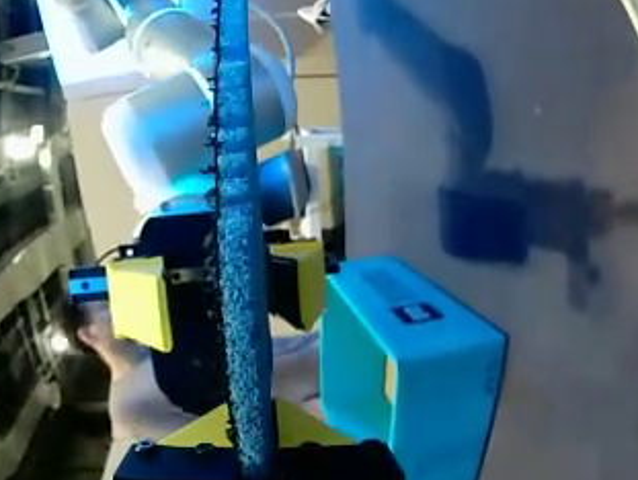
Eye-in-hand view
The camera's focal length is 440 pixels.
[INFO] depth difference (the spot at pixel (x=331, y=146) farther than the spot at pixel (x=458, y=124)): 48 inches
